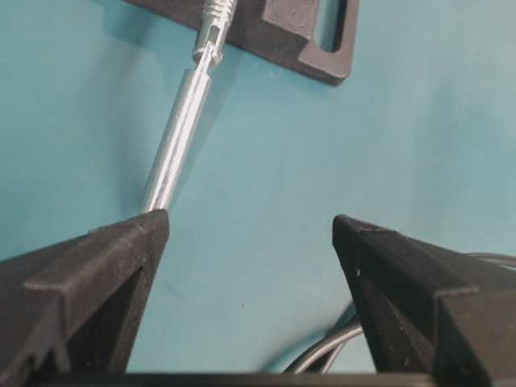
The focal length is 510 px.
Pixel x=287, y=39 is 2 centimetres above the table.
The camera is 21 centimetres above the table.
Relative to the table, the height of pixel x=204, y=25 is 4 centimetres.
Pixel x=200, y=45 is 4 centimetres above the table.
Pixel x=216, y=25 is 4 centimetres above the table.
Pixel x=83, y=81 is 0 centimetres above the table.
